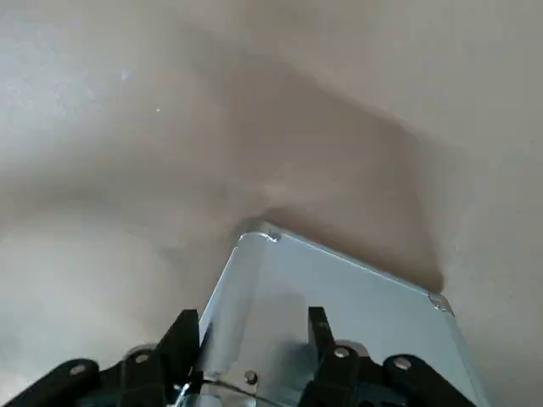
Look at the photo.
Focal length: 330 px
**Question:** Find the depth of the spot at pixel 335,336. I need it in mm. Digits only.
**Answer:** 162

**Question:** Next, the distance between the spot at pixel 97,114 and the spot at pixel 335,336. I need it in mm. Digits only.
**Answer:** 191

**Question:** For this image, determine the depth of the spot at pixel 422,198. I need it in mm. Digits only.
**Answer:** 205

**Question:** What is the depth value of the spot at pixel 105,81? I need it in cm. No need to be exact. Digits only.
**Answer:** 19

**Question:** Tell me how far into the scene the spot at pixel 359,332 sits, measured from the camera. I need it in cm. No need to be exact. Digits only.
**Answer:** 17

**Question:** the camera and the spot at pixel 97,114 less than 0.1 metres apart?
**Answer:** no

